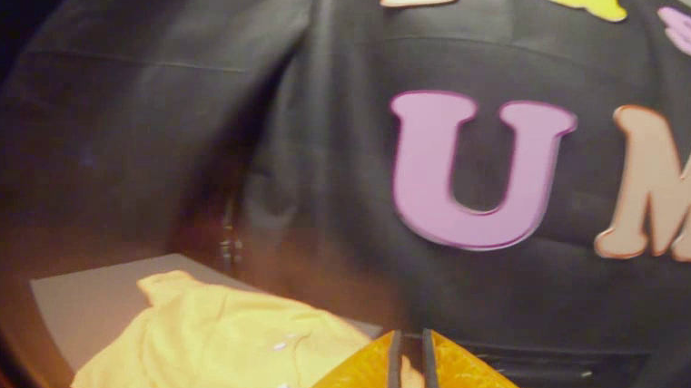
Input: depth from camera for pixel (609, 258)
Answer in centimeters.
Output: Around 33 cm.
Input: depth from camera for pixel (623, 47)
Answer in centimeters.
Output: Around 31 cm.
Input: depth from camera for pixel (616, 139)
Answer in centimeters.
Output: Around 32 cm.
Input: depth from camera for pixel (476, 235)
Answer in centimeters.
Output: Around 45 cm.
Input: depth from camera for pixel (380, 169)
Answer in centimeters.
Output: Around 54 cm.
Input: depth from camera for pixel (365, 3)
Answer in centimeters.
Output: Around 54 cm.
